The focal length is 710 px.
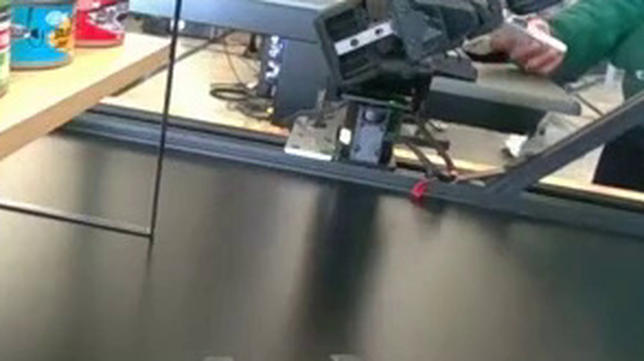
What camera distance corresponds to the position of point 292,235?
623 mm

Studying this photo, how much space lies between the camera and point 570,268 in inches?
26.50

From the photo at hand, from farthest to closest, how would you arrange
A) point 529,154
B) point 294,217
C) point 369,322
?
point 529,154 → point 294,217 → point 369,322

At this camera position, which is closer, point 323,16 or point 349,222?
point 323,16

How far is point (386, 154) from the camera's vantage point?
0.784m

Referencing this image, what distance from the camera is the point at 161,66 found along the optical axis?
48.3 cm

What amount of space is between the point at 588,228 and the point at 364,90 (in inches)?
10.90

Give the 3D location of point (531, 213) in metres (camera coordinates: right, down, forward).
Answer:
(0.218, 0.038, 0.793)

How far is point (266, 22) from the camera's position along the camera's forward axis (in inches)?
44.70

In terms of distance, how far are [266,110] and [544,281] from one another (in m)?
0.509

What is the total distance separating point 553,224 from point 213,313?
444 mm

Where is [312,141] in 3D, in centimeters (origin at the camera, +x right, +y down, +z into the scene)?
(-1.5, -4.4, 83.2)

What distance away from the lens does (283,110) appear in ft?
3.651

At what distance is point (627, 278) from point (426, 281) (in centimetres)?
20.6

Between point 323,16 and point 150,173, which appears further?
point 150,173

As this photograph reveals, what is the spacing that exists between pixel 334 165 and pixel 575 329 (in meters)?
0.322

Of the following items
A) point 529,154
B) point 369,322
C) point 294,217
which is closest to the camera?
point 369,322

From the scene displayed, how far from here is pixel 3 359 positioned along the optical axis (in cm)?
36.9

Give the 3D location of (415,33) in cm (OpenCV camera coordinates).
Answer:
(6.5, -10.6, 54.9)

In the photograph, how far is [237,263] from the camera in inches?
21.43

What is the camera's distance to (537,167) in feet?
2.572

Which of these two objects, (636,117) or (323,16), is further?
(636,117)

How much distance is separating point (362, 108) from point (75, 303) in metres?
0.404
